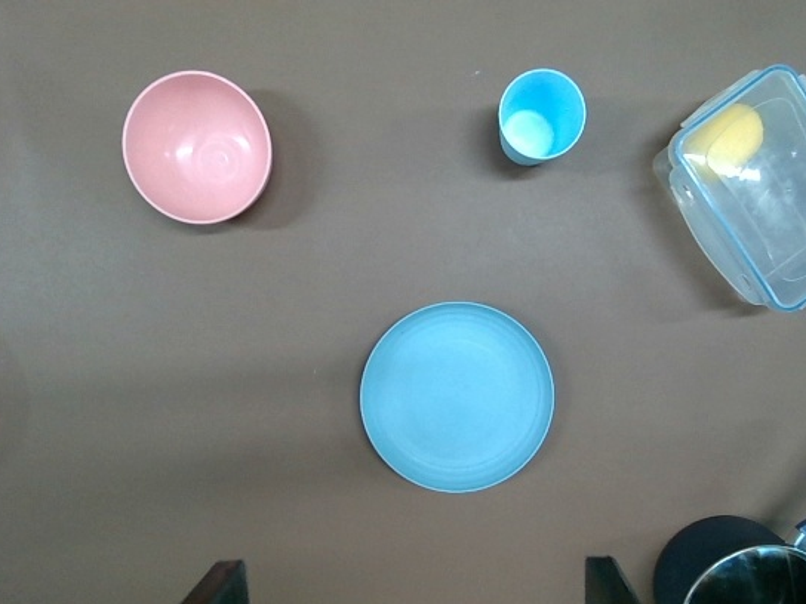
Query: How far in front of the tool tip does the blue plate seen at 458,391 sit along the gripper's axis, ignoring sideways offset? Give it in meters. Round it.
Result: 0.45 meters along the approach axis.
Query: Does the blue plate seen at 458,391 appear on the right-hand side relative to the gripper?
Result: yes
